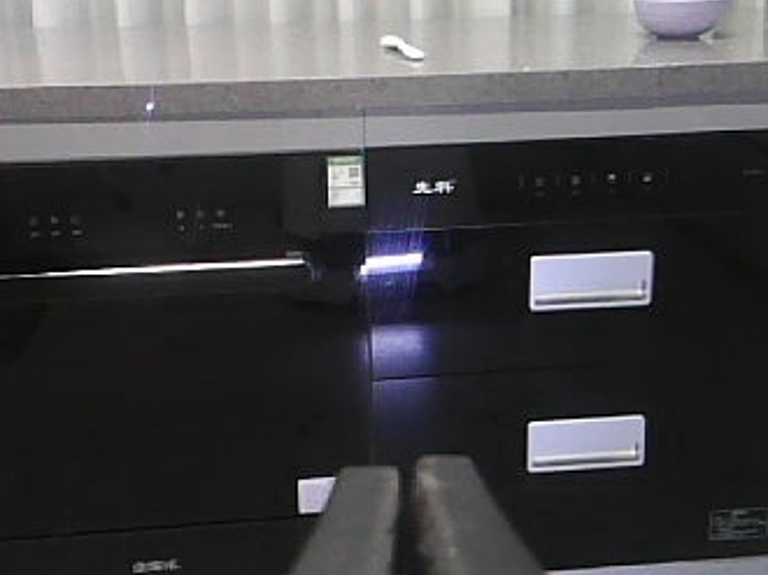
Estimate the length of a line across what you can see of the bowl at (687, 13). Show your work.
Physical size ≈ 11.7 cm
Opposite edges: (636, 13), (722, 13)
Size in pixels = 722 - 636 = 86 px
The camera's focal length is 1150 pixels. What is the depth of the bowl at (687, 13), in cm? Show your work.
Distance = focal length · physical size / size in pixels = 1150 · 11.7 / 86 = 156.5 cm
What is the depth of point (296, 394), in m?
1.507
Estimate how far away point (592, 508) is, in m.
1.621
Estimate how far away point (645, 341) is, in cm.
154.7
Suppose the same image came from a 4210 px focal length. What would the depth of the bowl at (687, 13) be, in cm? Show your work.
Distance = focal length · physical size / size in pixels = 4210 · 11.7 / 86 = 572.8 cm
